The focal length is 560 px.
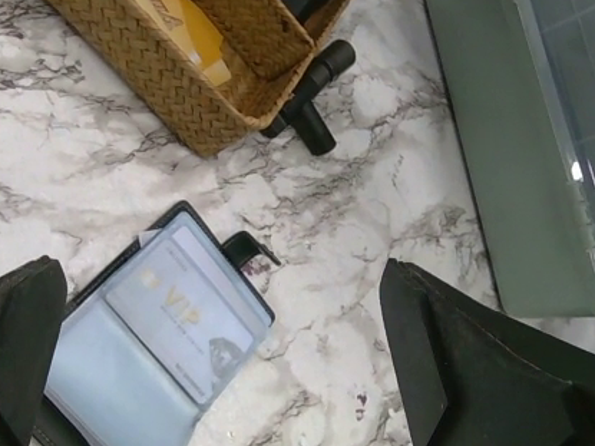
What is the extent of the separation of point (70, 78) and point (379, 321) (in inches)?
11.64

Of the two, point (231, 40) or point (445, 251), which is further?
point (445, 251)

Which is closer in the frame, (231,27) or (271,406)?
(271,406)

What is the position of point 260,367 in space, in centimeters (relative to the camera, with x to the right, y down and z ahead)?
(-2.5, 9.6, 37.5)

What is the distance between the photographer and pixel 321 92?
0.488 metres

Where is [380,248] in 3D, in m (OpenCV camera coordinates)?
(0.070, 0.022, 0.487)

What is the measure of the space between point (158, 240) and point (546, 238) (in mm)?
373

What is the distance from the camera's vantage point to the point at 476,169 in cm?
60.1

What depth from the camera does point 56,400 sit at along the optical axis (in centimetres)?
26.1

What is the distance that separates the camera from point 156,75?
33.0cm

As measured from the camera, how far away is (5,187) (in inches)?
11.42

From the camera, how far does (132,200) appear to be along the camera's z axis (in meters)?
0.341

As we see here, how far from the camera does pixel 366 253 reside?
0.474 m

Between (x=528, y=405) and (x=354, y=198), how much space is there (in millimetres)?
404

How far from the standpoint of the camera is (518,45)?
1.772 feet

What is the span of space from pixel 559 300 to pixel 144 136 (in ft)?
1.312

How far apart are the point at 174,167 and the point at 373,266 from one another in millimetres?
195

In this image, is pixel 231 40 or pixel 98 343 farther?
pixel 231 40

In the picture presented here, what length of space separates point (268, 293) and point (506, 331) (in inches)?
11.93

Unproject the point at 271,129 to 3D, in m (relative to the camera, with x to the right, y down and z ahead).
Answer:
(-0.020, -0.069, 0.415)

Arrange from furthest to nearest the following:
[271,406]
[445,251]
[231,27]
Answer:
[445,251], [231,27], [271,406]

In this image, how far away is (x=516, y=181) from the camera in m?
0.560

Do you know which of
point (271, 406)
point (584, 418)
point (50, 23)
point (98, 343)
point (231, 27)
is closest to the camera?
point (584, 418)
